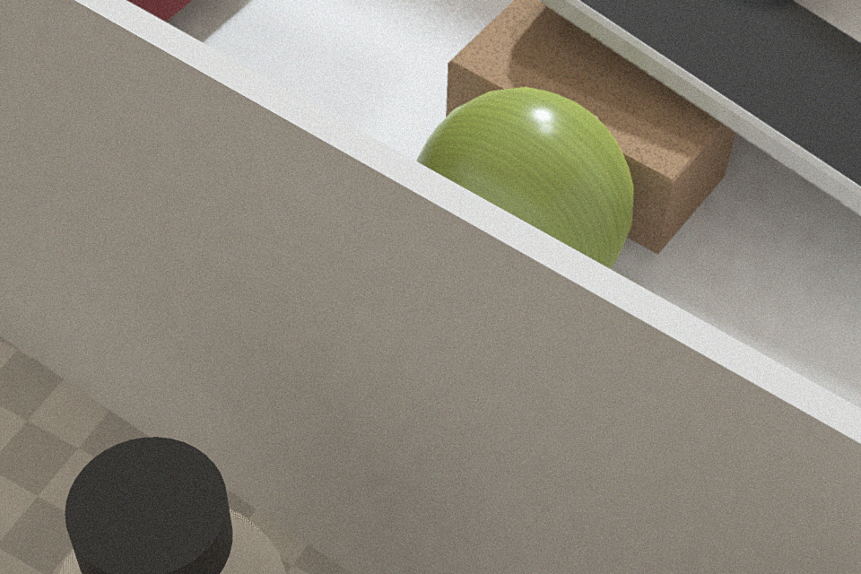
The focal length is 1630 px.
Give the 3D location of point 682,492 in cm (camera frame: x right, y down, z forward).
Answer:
(4.8, 3.9, 30.9)

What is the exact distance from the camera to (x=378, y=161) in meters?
0.301

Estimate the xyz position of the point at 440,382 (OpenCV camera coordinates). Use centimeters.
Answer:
(0.2, 2.0, 33.8)

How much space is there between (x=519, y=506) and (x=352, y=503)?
0.219ft

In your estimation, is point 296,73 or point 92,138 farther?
point 296,73

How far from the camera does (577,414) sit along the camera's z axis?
0.313 m

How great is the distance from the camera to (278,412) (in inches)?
15.66

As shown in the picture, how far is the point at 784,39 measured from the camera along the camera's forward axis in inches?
20.16

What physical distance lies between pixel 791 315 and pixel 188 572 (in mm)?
250

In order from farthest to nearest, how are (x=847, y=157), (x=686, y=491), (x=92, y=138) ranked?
(x=847, y=157) → (x=92, y=138) → (x=686, y=491)

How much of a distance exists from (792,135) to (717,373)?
0.708 ft

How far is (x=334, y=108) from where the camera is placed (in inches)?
21.21

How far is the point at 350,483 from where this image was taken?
1.312 ft

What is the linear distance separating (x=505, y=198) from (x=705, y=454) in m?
0.155

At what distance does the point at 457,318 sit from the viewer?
31.7 centimetres

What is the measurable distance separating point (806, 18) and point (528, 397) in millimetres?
253

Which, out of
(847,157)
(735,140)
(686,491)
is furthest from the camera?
(735,140)

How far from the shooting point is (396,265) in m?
0.318

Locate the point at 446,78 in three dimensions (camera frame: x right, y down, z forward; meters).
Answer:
(0.005, -0.070, 0.548)

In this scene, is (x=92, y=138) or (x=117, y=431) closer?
(x=92, y=138)

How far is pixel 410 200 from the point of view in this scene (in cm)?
29.9

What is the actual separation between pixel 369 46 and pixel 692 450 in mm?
291

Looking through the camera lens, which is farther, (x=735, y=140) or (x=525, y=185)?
(x=735, y=140)
